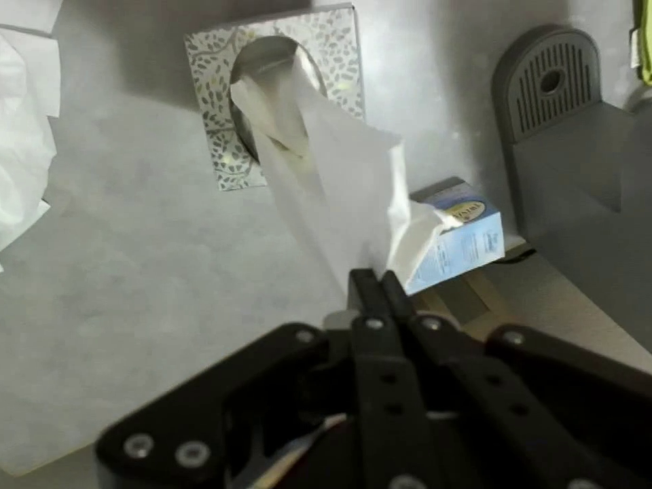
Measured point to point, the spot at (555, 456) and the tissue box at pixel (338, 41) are 35.3cm apart.
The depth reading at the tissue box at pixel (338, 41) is 37.7cm.
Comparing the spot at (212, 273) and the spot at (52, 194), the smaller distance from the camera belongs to the spot at (52, 194).
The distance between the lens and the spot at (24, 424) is 69.4cm.
